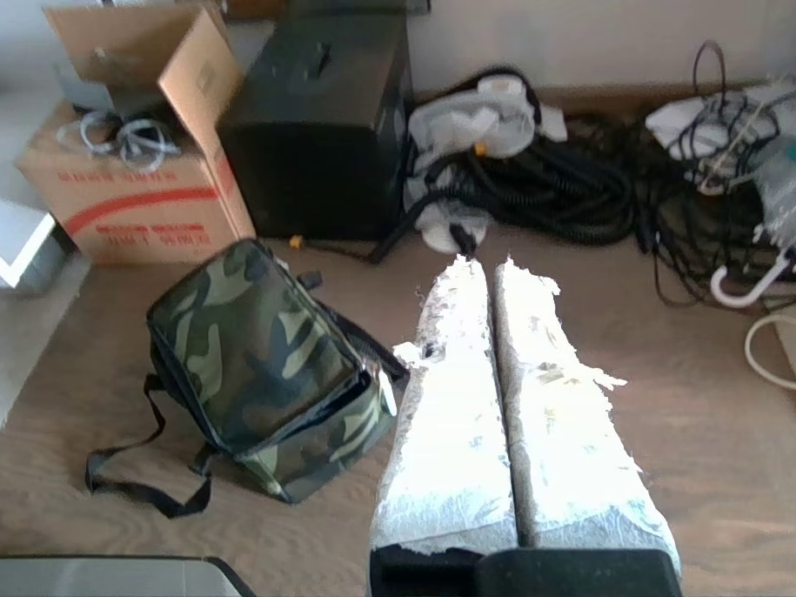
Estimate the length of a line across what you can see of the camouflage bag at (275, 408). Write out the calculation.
Physical span ~ 31.1 cm
Endpoints: (152, 357), (369, 447)
Apparent span = sqrt((369 - 152)**2 + (447 - 357)**2) = 235 px
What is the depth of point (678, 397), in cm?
81.4
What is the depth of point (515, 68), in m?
1.189
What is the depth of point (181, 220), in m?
0.938
